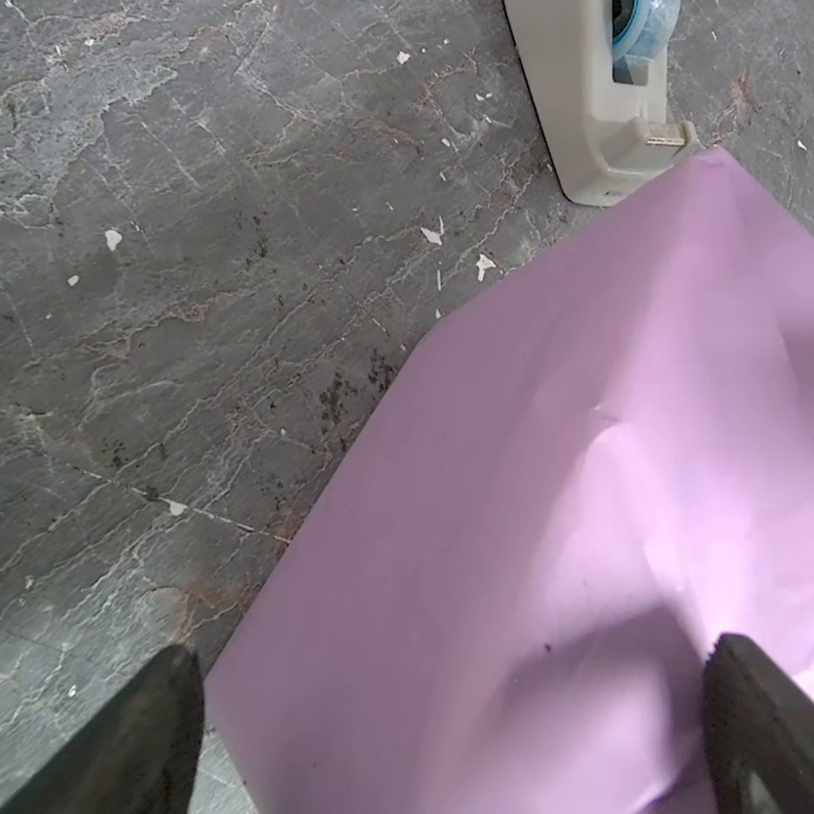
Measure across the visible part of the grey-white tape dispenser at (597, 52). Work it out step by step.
Physical size ≈ 6.5 cm
Opposite edges: (526, 75), (672, 30)
Apparent size = sqrt((672 - 526)^2 + (75 - 30)^2) = 153 px
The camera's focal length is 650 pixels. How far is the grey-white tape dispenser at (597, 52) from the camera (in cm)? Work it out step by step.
Depth = focal length * physical size / apparent size = 650 * 6.5 / 153 = 27.6 cm
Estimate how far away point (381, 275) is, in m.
0.240
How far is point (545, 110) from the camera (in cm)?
29.7
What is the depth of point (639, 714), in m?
0.083
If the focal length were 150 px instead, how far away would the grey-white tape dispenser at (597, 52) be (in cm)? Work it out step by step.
Depth = focal length * physical size / apparent size = 150 * 6.5 / 153 = 6.4 cm
